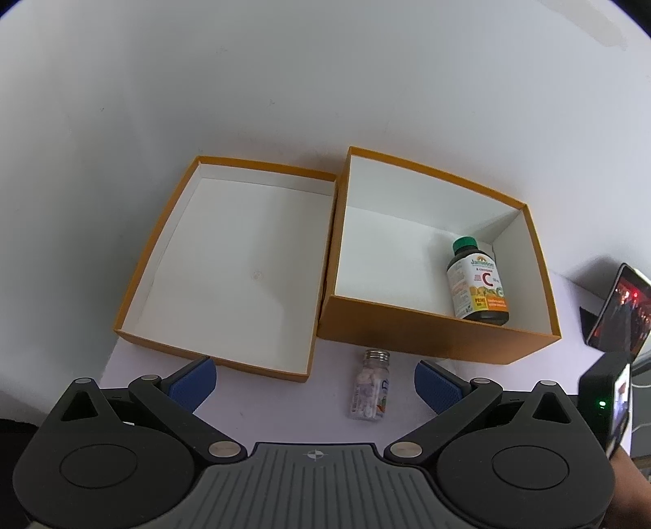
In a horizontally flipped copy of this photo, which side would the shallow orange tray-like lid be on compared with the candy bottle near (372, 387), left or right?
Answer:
right
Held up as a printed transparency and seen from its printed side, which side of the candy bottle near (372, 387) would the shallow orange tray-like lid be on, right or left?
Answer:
left
